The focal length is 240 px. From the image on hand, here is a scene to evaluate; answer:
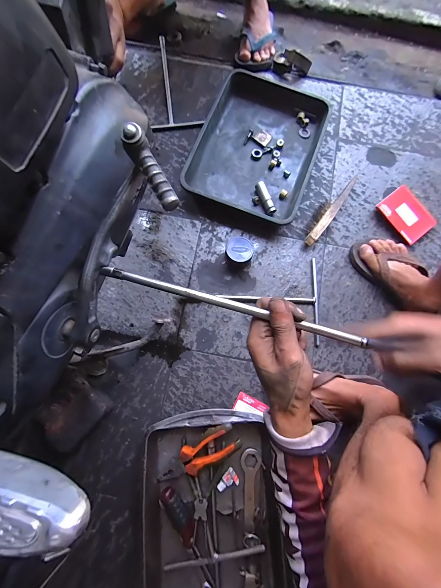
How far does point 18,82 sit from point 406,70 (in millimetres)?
1053

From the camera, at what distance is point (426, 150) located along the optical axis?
62.5cm

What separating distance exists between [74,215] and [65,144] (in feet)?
0.194

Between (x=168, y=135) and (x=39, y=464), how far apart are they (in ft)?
2.306

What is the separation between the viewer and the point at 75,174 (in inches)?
8.42

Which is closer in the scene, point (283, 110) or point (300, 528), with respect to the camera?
point (300, 528)

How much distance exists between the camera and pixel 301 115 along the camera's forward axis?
0.621 meters

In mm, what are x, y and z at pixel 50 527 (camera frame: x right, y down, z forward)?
(-78, 107, 111)

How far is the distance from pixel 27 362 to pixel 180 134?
2.067 ft

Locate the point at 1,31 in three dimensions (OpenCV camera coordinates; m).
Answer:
(-0.104, -0.125, 0.116)

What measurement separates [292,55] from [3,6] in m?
0.771

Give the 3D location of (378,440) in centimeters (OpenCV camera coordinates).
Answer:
(15.2, 14.0, 23.4)

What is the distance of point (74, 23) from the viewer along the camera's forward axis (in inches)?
9.31

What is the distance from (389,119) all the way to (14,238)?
864 millimetres

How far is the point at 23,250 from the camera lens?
192 millimetres

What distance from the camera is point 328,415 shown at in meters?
0.461

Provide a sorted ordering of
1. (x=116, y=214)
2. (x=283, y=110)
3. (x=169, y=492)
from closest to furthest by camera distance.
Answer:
(x=116, y=214) < (x=169, y=492) < (x=283, y=110)

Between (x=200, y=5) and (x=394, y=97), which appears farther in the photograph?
(x=200, y=5)

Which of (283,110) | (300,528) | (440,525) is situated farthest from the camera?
(283,110)

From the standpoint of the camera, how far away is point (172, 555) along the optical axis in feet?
1.479

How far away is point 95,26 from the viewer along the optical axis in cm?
25.2

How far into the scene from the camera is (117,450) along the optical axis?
1.597ft

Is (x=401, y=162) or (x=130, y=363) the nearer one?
(x=130, y=363)
